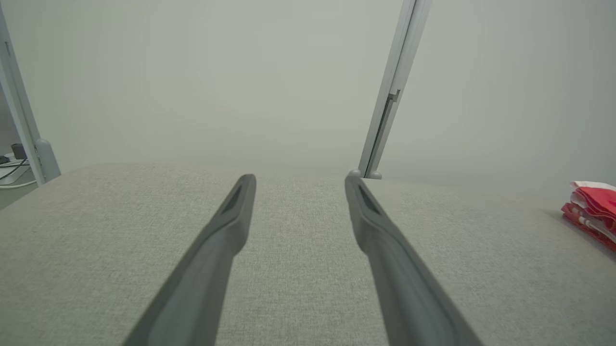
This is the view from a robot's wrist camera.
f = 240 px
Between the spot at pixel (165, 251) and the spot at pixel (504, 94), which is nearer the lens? the spot at pixel (165, 251)
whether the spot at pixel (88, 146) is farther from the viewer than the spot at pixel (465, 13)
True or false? true
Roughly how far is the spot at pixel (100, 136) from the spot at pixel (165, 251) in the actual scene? 65 centimeters
